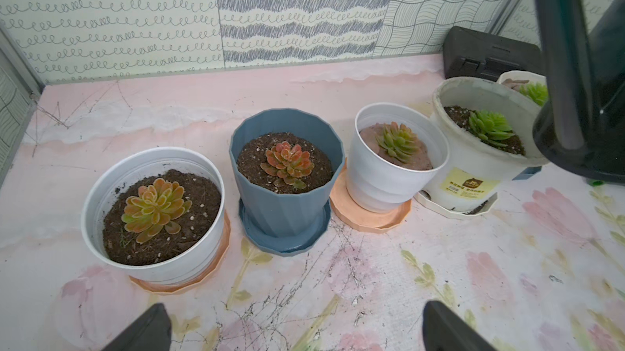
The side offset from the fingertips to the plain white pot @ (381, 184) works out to 4.4 inches to the right.
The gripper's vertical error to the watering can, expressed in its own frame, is 1.3 inches up.
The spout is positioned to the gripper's right.
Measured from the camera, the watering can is 7.1 inches away.
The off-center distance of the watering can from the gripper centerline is 8.3 inches to the right.
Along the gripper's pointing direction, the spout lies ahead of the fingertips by 3.9 inches.
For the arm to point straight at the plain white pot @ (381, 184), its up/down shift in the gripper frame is 3.4 inches down.
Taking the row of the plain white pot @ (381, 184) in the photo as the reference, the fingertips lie below it.
